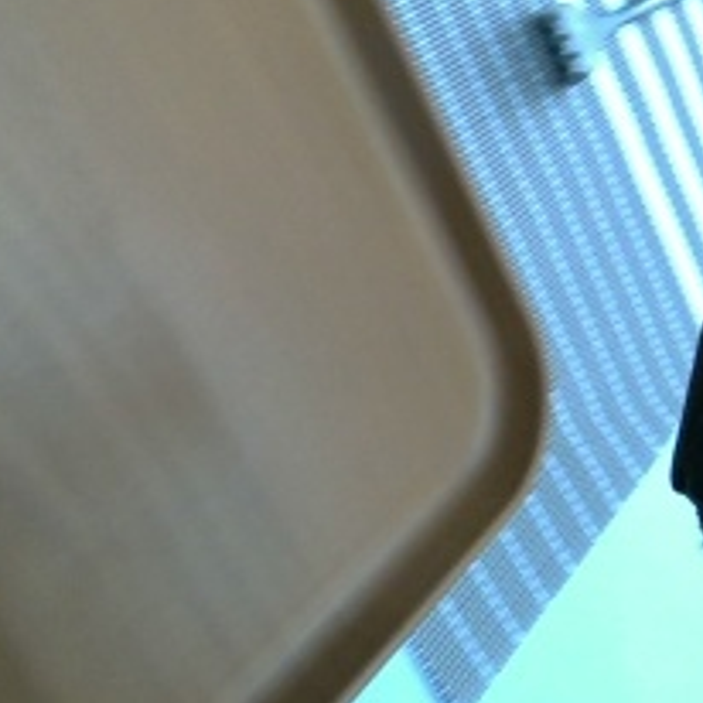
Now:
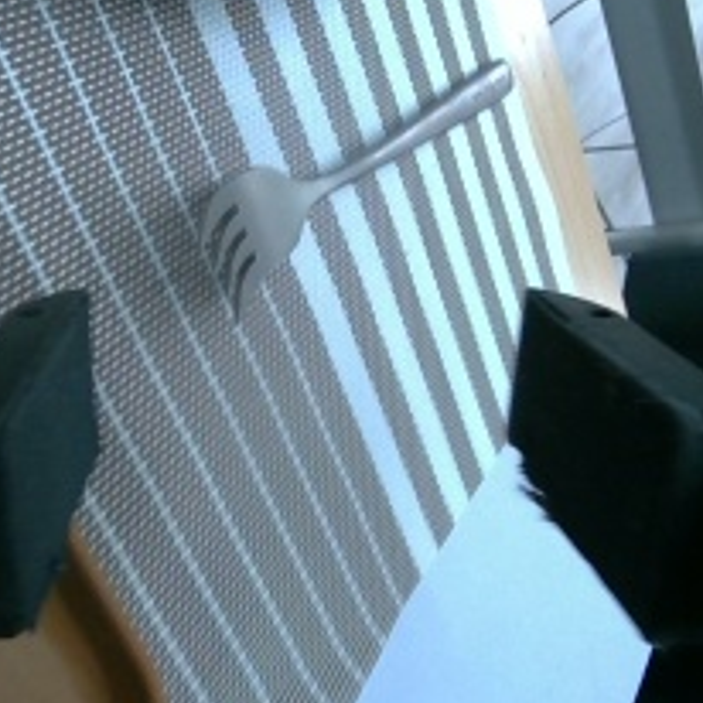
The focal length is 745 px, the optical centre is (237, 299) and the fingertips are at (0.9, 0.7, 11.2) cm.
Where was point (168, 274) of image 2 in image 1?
[510, 75]
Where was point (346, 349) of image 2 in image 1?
[640, 156]
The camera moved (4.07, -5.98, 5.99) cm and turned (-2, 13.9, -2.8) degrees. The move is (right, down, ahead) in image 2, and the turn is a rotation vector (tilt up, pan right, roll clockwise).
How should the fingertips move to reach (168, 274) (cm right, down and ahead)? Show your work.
Match in image 1: (510, 75)
Lens distortion: small
With the camera's turn undone = (510, 75) rotated by (2, -13.9, 2.8) degrees = (331, 69)
Parallax in y = 69 - 274 = -205 px
Pixels from centre = 69 - 299 = -230 px
Depth = (focal length × move down - pixels from centre × move ahead) / parallax = (745 × (-5.98) - (-230) × 5.99) / (-205) = (-4455.1 - (-1377.7)) / (-205) = -3077.4 / (-205) = 15.0 cm
Right of the camera = (x - centre x) × depth / focal length = (168 - 237) × 15.0 / 745 = -1.4 cm
Down from the camera = (y - centre y) × depth / focal length = (274 - 299) × 15.0 / 745 = -0.5 cm
Offset = (right, down, depth) - fingertips = (-1.4, -0.5, 15.0) - (0.9, 0.7, 11.2) = (-2.3, -1.2, 3.8) cm
Between the fingers? no
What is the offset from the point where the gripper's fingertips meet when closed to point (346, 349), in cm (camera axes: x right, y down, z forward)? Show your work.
Match in image 1: (640, 156)
Lens distortion: small
With the camera's turn undone = (640, 156) rotated by (2, -13.9, 2.8) degrees = (438, 157)
Parallax in y = 157 - 349 = -192 px
Pixels from centre = 157 - 299 = -142 px
Depth = (focal length × move down - pixels from centre × move ahead) / parallax = (745 × (-5.98) - (-142) × 5.99) / (-192) = (-4455.1 - (-850.58)) / (-192) = -3604.52 / (-192) = 18.8 cm
Right of the camera = (x - centre x) × depth / focal length = (346 - 237) × 18.8 / 745 = 2.8 cm
Down from the camera = (y - centre y) × depth / focal length = (349 - 299) × 18.8 / 745 = 1.3 cm
Offset = (right, down, depth) - fingertips = (2.8, 1.3, 18.8) - (0.9, 0.7, 11.2) = (1.9, 0.6, 7.6) cm
Between the fingers? no
